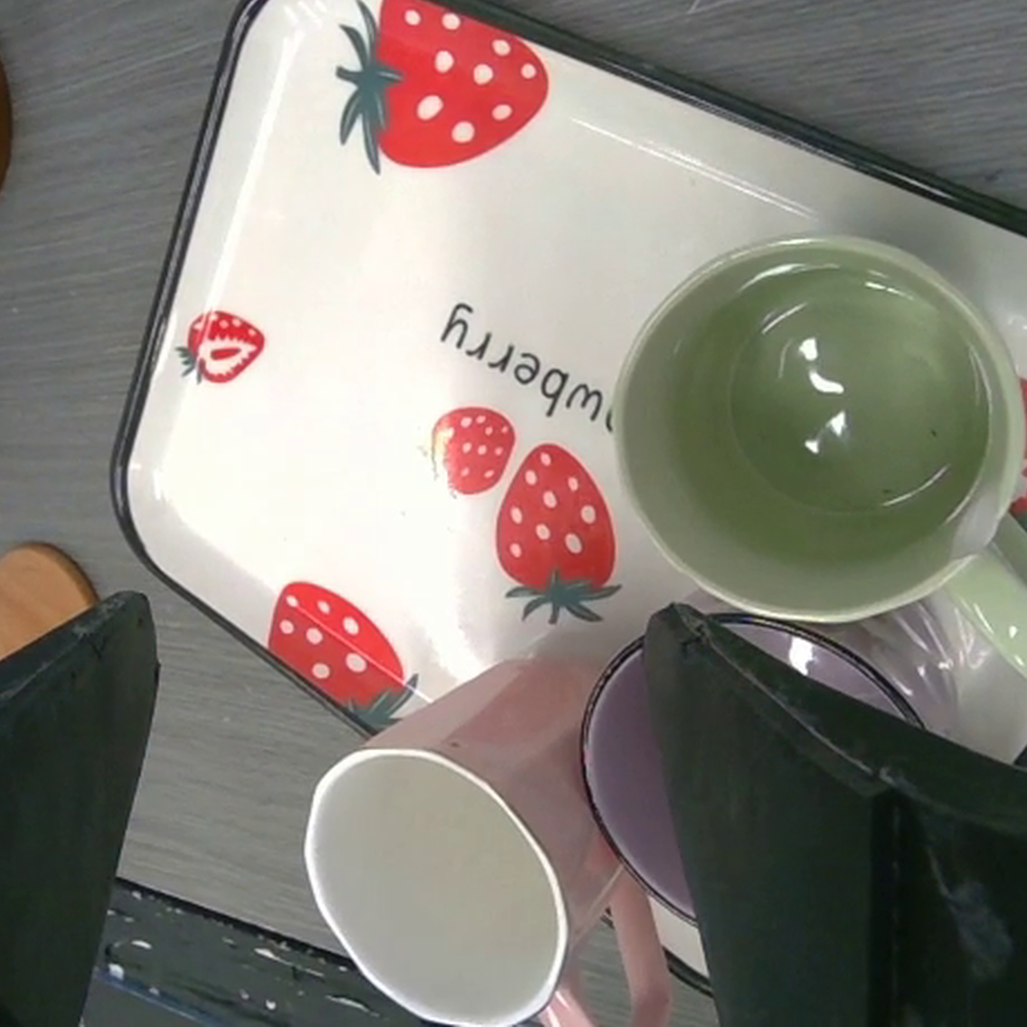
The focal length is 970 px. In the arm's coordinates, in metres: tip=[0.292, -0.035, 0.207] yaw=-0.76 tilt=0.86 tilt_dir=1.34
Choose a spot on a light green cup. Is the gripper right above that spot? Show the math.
Light green cup: pixel (822, 432)
Going straight down, the gripper lands at: (706, 474)
Gap right in the picture ≈ 0.036 m
Gap up in the picture ≈ 0.016 m
Picture right, in the arm's axes = (cos(yaw), sin(yaw)) = (cos(-0.76), sin(-0.76)) = (0.725, -0.689)
Picture up, in the arm's axes = (-sin(yaw), cos(yaw)) = (0.689, 0.725)
Move = gap right × picture right + gap up × picture up = 0.036 × (0.725, -0.689) + 0.016 × (0.689, 0.725) = (0.037, -0.013) m
Target = tip + move = (0.292, -0.035) + (0.037, -0.013) = (0.329, -0.048) m
Length of the move = √(0.037² + (-0.013)²) = 0.039 m
Lined up (within 0.02 m)? 0.039 ≥ 0.02, so no
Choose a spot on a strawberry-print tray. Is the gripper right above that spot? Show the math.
Strawberry-print tray: pixel (466, 189)
Going straight down, the gripper lands at: (706, 474)
Gap right in the picture ≈ -0.087 m
Gap up in the picture ≈ 0.096 m
Picture right, in the arm's axes = (cos(yaw), sin(yaw)) = (cos(-0.76), sin(-0.76)) = (0.725, -0.689)
Picture up, in the arm's axes = (-sin(yaw), cos(yaw)) = (0.689, 0.725)
Move = gap right × picture right + gap up × picture up = -0.087 × (0.725, -0.689) + 0.096 × (0.689, 0.725) = (0.003, 0.130) m
Target = tip + move = (0.292, -0.035) + (0.003, 0.130) = (0.295, 0.095) m
Length of the move = √(0.003² + 0.130²) = 0.130 m
Lined up (within 0.02 m)? 0.130 ≥ 0.02, so no
